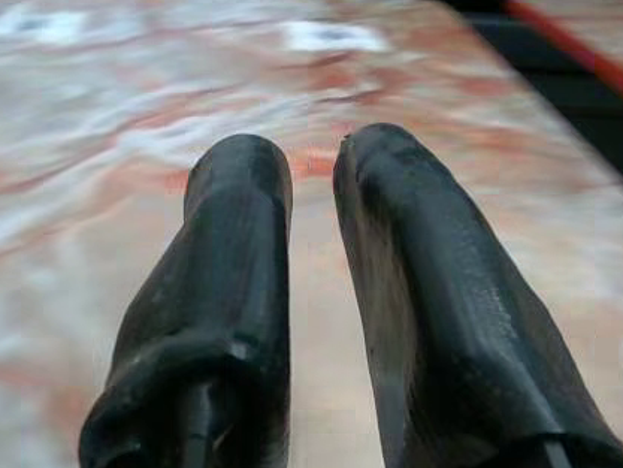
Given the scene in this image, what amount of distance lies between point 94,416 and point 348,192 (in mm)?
47

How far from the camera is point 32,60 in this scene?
0.523 meters

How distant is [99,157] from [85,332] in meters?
0.163

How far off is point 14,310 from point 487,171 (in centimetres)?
29.2

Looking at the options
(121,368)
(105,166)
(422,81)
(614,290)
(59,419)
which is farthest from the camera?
(422,81)

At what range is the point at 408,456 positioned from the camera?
0.232 ft

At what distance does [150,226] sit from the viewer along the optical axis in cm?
30.5

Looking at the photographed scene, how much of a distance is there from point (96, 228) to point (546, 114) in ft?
1.196

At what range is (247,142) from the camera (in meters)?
0.093

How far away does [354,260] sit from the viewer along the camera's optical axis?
9.1 centimetres

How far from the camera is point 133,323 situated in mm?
71

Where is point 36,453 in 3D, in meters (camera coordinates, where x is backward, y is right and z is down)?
(-0.187, -0.088, 0.070)

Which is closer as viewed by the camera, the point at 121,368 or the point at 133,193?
the point at 121,368

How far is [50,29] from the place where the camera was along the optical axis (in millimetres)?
615

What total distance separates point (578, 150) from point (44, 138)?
1.215 ft

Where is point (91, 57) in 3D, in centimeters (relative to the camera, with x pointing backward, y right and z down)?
(-53.7, -19.7, -15.7)

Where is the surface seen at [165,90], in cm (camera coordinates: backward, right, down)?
(-47.8, -11.7, -11.4)

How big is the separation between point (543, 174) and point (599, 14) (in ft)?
1.860

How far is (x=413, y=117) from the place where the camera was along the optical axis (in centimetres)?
46.6

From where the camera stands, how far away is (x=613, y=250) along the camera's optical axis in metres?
0.326

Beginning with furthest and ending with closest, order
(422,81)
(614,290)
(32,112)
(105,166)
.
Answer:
(422,81) > (32,112) > (105,166) > (614,290)

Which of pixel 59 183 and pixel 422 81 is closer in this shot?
pixel 59 183

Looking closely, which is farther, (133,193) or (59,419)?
(133,193)
